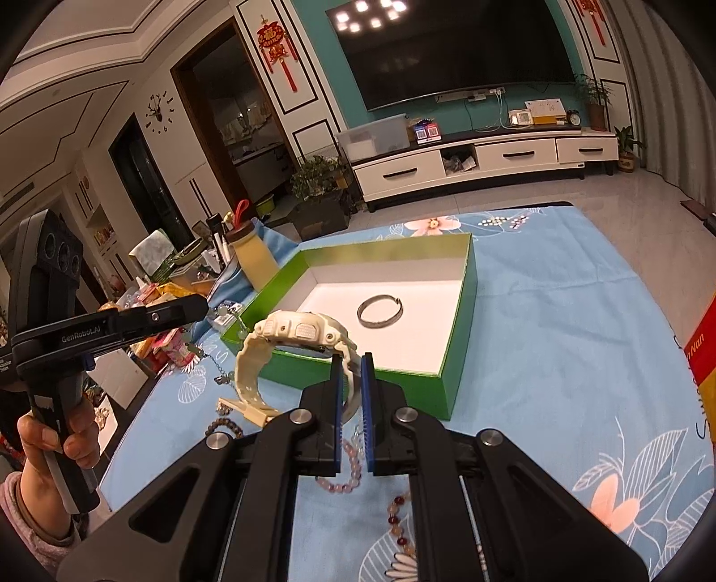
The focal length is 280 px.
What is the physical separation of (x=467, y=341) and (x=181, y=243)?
154.27 inches

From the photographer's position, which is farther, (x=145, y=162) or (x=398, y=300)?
(x=145, y=162)

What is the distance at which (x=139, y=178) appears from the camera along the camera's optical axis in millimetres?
2705

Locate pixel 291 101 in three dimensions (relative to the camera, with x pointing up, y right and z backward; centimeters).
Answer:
(150.7, -49.8, -176.8)

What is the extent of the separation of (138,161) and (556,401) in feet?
14.065

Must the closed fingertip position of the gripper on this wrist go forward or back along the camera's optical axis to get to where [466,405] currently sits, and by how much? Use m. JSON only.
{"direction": "forward", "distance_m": 0.090}

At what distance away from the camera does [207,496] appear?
0.141 feet

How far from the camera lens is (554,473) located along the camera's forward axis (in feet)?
0.438

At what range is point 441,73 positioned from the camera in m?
1.397

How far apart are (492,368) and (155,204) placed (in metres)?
4.160

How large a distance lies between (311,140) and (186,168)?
1.484 metres

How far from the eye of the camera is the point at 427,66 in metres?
1.390

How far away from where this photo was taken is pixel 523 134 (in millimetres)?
1307

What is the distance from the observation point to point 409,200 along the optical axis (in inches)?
73.83

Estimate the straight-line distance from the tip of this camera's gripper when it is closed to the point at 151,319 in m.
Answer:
0.130

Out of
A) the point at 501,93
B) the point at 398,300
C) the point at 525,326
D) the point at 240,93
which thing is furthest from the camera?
the point at 240,93

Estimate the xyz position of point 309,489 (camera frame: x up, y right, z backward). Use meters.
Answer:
(-0.180, -0.040, -0.200)

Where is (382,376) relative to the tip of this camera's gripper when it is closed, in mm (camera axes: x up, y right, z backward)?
(-28, 21, -74)

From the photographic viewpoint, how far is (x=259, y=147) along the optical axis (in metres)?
3.638

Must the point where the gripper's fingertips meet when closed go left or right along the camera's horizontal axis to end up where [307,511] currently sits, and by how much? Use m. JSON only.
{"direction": "left", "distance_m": 0.042}

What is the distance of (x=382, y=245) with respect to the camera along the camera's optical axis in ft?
1.229

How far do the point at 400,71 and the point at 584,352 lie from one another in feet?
6.715

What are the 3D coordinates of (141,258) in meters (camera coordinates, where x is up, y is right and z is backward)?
(0.088, -0.557, -0.562)

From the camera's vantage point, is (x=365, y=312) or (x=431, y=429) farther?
(x=365, y=312)

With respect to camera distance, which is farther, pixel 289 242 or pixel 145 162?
pixel 145 162

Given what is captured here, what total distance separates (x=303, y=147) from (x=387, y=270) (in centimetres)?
203.1

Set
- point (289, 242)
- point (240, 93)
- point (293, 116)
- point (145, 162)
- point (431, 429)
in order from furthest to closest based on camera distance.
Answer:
point (240, 93), point (145, 162), point (293, 116), point (289, 242), point (431, 429)
